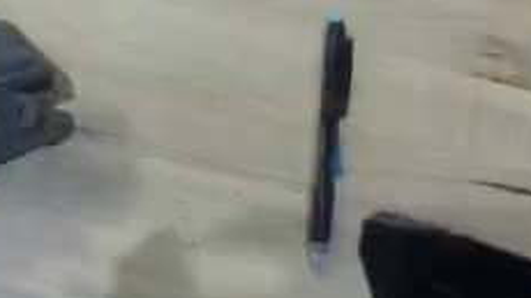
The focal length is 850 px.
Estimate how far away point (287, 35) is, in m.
0.491
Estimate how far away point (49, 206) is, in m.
0.486
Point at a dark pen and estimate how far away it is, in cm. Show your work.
Position in the image: (335, 38)
Edges: (318, 271), (341, 20)
Apparent size = √((341 - 318)² + (271 - 20)²) = 252 px
Physical size ≈ 14.5 cm
Distance from the camera = focal length × physical size / apparent size = 850 × 14.5 / 252 = 48.9 cm
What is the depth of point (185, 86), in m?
0.490
